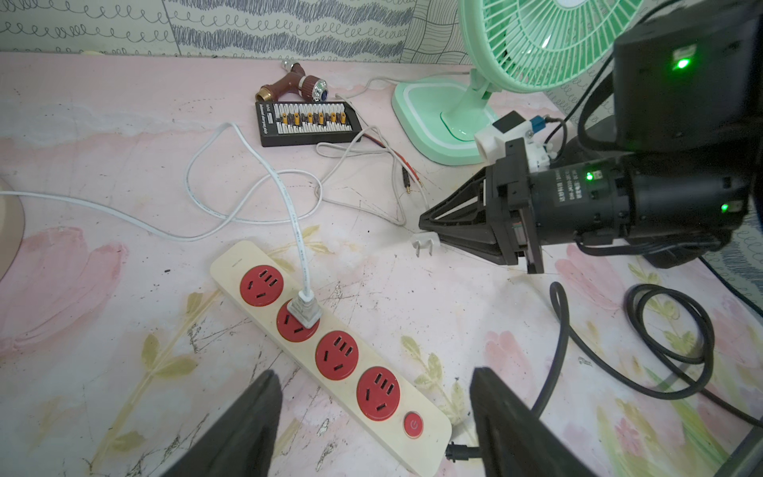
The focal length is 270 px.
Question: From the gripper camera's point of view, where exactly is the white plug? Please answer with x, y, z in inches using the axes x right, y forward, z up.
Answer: (-2.3, 8.6, -2.4)

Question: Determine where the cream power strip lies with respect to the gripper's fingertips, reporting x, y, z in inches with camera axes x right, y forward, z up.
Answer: (1.3, 4.6, -4.2)

